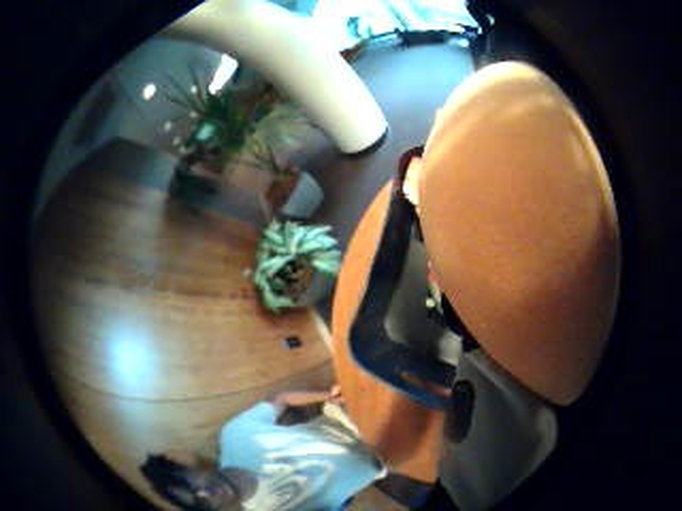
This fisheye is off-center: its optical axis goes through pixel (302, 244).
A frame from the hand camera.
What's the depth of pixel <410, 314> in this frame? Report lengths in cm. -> Close to 28 cm.
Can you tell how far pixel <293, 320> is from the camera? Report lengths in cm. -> Around 113 cm.
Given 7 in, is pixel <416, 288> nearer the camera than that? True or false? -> False
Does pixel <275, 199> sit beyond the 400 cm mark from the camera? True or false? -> False
